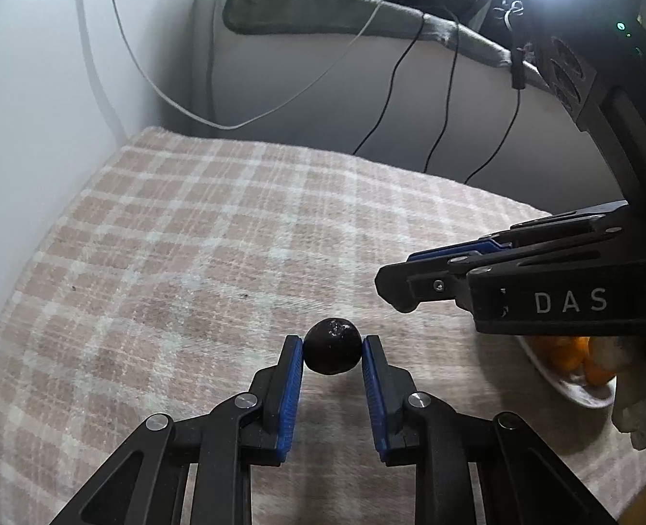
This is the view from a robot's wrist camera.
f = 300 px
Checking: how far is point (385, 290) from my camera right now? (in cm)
~14 centimetres
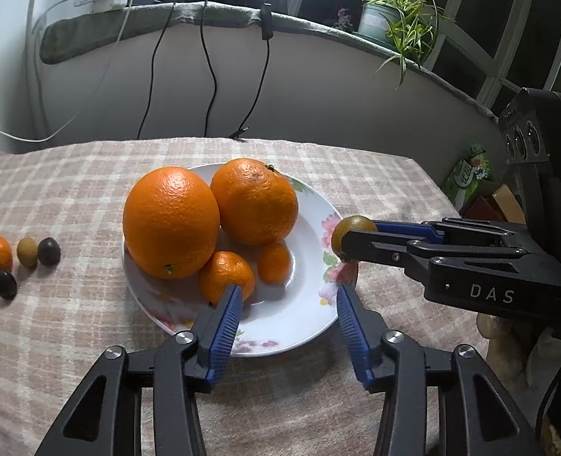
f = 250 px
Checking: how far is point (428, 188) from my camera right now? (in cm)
~37 centimetres
